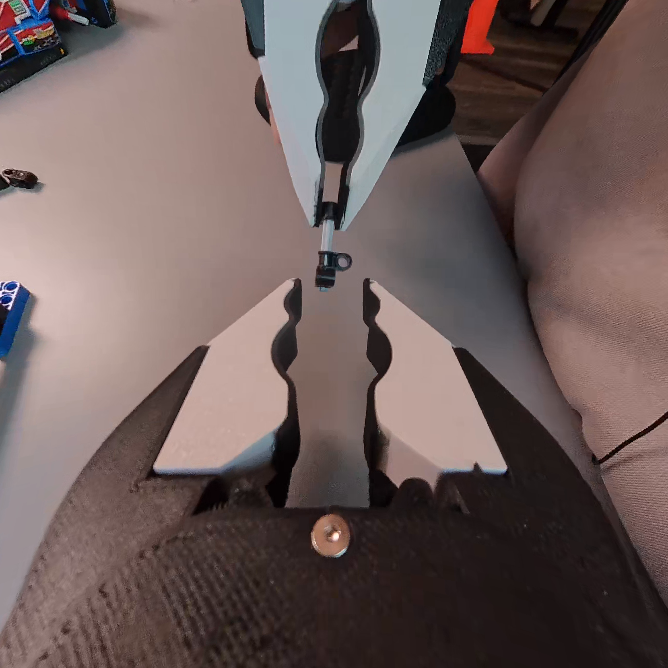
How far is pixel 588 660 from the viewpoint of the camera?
0.042 meters

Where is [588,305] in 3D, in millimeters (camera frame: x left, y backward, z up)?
(-134, -171, 16)

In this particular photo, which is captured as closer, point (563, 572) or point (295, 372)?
point (563, 572)

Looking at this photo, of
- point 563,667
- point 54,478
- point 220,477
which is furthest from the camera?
point 54,478

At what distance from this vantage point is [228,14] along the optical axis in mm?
339

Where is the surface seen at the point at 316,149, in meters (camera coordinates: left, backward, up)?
(0.007, -0.125, 0.074)

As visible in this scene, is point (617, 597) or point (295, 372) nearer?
point (617, 597)

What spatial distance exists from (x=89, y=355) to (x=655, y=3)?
1.077ft

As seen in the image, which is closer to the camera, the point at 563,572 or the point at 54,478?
the point at 563,572

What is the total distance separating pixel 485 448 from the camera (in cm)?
6.9

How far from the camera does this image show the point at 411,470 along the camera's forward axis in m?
0.069

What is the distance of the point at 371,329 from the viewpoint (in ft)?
0.352

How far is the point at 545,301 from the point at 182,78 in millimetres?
347

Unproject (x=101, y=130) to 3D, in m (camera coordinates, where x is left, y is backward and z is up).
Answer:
(0.175, -0.233, 0.154)

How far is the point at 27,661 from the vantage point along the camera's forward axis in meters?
0.044

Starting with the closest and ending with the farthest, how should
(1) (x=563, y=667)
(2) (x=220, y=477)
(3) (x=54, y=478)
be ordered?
1. (1) (x=563, y=667)
2. (2) (x=220, y=477)
3. (3) (x=54, y=478)

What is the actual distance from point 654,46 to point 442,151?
0.497 feet

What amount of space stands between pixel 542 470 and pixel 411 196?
0.762 ft

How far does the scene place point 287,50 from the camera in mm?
109

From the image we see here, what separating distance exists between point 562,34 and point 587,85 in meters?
3.434

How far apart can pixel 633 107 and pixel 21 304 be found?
32.6 centimetres

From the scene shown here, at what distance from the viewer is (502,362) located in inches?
7.78

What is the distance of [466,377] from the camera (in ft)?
0.282
